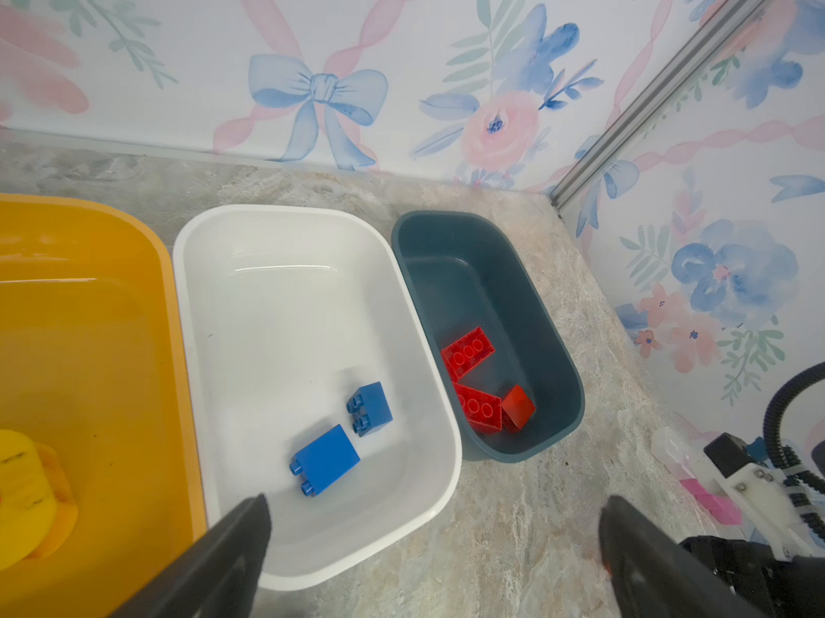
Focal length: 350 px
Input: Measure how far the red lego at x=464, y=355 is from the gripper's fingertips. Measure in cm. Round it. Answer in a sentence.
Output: The gap is 27 centimeters.
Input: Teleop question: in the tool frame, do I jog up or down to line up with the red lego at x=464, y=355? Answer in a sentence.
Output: For pointing at the red lego at x=464, y=355, the required vertical shift in the gripper's frame is down.
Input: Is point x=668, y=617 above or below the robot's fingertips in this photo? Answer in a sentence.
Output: In the photo, point x=668, y=617 is below the robot's fingertips.
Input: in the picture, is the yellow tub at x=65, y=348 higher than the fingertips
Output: Yes.
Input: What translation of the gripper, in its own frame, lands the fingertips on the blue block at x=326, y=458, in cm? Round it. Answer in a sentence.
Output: The hand-frame displacement from the fingertips to the blue block at x=326, y=458 is 8 centimeters to the left, 12 centimeters down and 13 centimeters forward.
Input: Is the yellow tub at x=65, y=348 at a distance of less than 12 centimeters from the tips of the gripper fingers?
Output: No.
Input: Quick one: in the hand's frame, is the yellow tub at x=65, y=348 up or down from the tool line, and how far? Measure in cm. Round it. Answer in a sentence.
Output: In the gripper frame, the vertical correction needed to align with the yellow tub at x=65, y=348 is 3 centimeters down.
